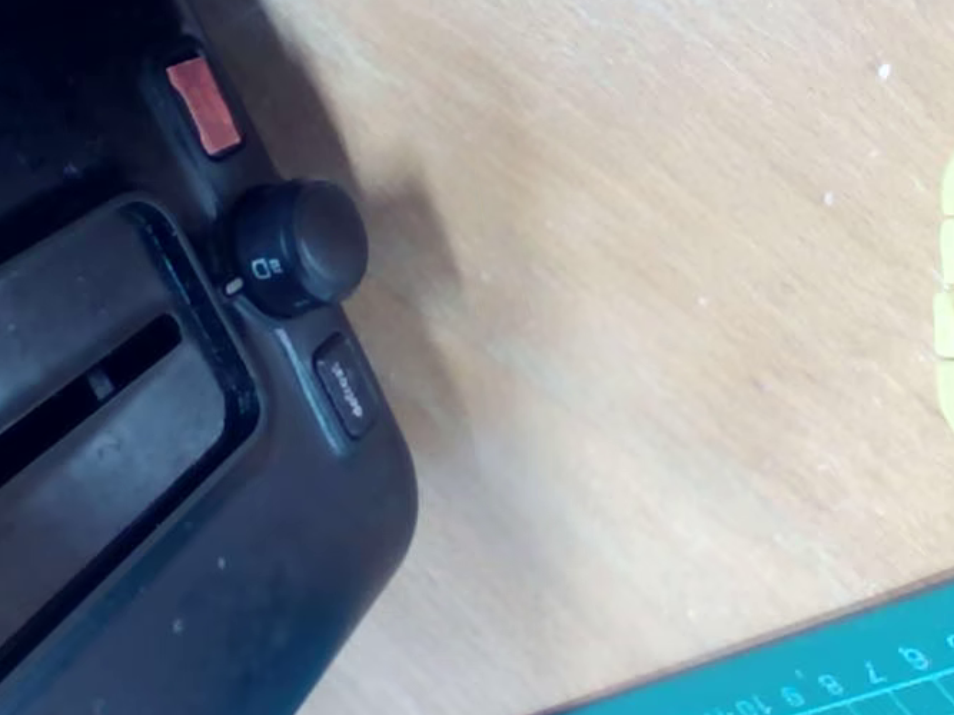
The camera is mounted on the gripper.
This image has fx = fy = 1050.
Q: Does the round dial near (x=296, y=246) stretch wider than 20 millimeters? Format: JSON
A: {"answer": true}
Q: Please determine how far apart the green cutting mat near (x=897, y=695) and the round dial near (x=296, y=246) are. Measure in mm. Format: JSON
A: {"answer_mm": 262}
